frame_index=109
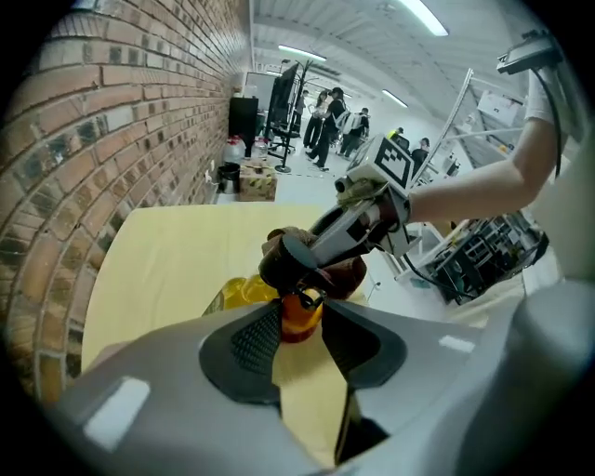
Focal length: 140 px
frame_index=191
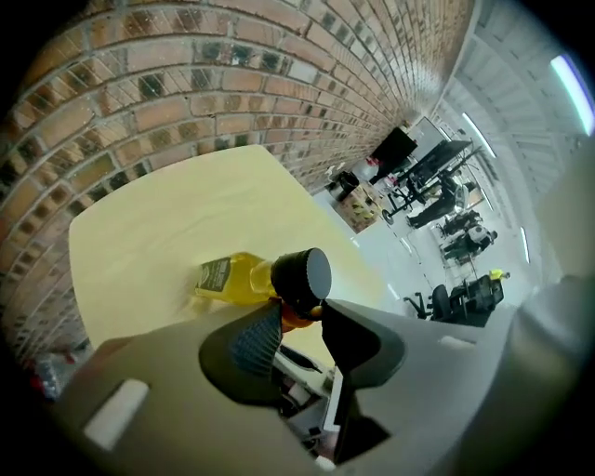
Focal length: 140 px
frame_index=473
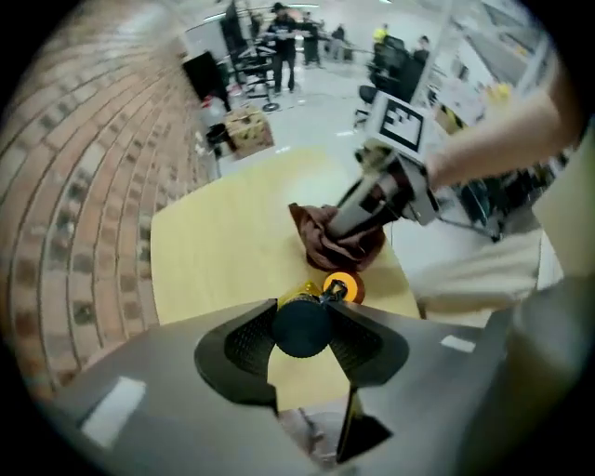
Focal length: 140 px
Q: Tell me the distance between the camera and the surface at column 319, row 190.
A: 32.8 centimetres
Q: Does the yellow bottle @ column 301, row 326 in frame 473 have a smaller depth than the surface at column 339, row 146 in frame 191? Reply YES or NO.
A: YES
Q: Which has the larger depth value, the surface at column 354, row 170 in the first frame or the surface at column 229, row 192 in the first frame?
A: the surface at column 229, row 192 in the first frame
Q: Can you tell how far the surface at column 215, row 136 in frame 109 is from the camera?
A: 112.9 centimetres
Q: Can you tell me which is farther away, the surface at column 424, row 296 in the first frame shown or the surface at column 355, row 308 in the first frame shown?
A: the surface at column 424, row 296 in the first frame shown
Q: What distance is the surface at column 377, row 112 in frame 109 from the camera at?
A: 279.4 centimetres
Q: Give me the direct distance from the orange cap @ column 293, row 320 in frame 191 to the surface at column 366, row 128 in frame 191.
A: 137.7 centimetres
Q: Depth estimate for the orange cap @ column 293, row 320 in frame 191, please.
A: 9.8 centimetres
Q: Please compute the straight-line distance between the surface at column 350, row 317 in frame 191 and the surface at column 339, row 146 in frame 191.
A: 113.5 centimetres
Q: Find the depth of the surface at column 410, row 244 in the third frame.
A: 102.0 centimetres
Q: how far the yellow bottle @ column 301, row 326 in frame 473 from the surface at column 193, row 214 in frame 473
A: 39.2 centimetres
